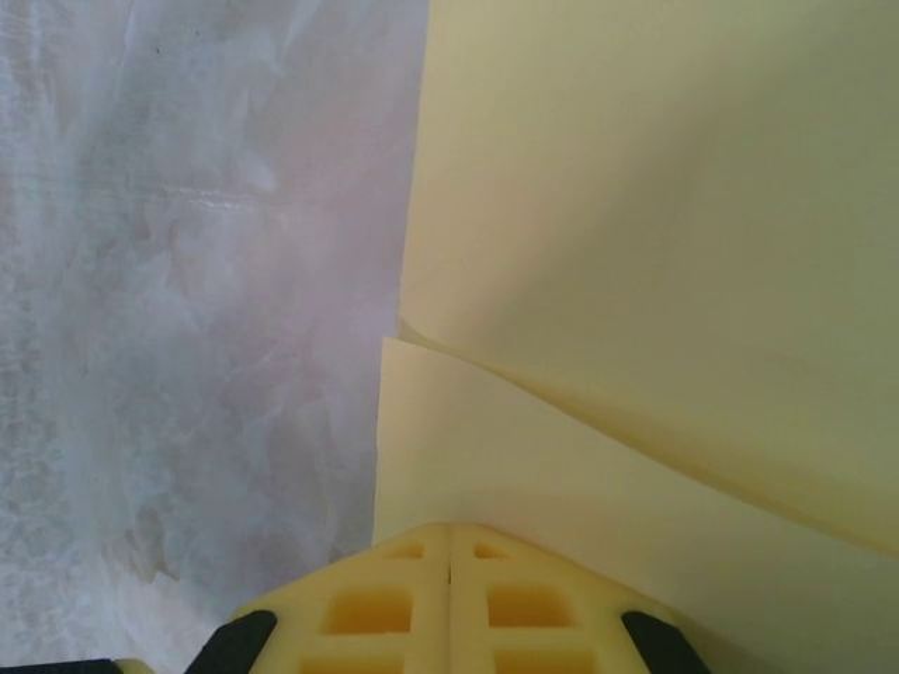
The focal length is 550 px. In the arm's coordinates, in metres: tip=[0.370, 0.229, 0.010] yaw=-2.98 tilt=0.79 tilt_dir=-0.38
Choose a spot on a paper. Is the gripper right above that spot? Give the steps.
Paper: pixel (660, 211)
Where the gripper would land: (461, 547)
Offset right in the image ~ 0.034 m
Offset up in the image ~ 0.053 m
Image right, in the arm's axes = (cos(yaw), sin(yaw)) = (cos(-2.98), sin(-2.98)) = (-0.987, -0.161)
Image up, in the arm's axes = (-sin(yaw), cos(yaw)) = (0.161, -0.987)
Move = offset right * image right + offset up * image up = 0.034 * (-0.987, -0.161) + 0.053 * (0.161, -0.987) = (-0.025, -0.058) m
Goal = tip + move = (0.370, 0.229) + (-0.025, -0.058) = (0.345, 0.171) m
Length of the move = sqrt((-0.025)**2 + (-0.058)**2) = 0.063 m
Lined up (within 0.02 m)? 0.063 >= 0.02, so no
